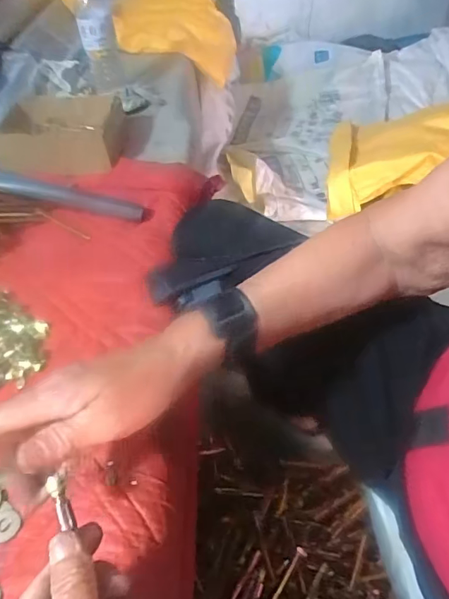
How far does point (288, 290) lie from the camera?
0.349 metres

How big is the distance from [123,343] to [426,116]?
3.504 feet

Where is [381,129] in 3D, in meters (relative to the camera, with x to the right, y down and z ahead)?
(0.416, -0.454, 1.211)

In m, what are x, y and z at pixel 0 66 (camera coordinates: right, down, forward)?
(-0.390, -0.405, 0.775)

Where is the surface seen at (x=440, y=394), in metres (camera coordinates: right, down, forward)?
(0.170, 0.073, 0.382)

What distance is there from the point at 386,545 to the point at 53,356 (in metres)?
0.382

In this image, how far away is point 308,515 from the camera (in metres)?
0.675

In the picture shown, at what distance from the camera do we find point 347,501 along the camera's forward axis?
70.5 cm

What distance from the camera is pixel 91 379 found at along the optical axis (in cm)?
29.2

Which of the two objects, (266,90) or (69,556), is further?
(266,90)

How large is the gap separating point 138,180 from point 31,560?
0.474m

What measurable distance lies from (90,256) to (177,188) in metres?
0.167

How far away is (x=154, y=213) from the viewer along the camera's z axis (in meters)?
0.613

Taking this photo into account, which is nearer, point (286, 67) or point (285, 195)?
point (285, 195)

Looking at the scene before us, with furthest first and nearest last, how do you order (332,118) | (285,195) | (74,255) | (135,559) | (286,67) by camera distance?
(286,67)
(332,118)
(285,195)
(74,255)
(135,559)

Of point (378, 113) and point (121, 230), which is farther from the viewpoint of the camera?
point (378, 113)

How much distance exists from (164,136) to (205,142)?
0.481 m

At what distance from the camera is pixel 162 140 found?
77.3cm

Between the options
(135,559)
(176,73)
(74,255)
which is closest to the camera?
(135,559)

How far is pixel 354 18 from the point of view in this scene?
1643 mm

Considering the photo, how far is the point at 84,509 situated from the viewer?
36.9 cm

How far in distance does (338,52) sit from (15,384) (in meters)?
1.552

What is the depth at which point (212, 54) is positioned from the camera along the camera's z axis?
1099 mm
